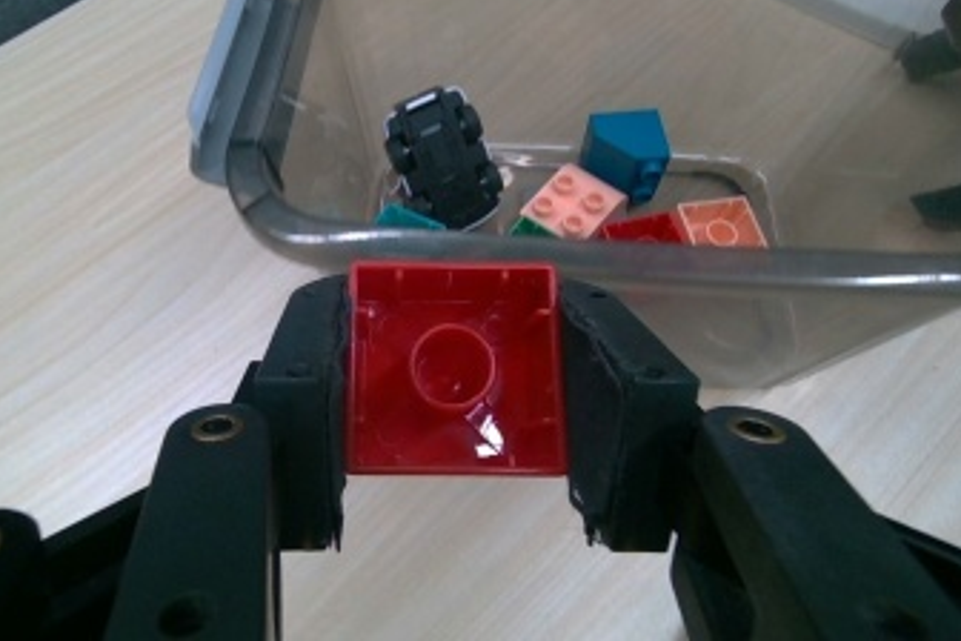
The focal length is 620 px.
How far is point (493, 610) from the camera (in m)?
0.23
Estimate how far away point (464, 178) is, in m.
0.28
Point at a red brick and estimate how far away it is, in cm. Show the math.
Position in the image: (453, 370)
Endpoints: (456, 267), (456, 473)
Size in pixels = 473 − 267 = 206 px
Physical size ≈ 3.5 cm
Distance = focal length × physical size ÷ size in pixels = 620 × 3.5 ÷ 206 = 10.5 cm
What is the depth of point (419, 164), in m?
0.28
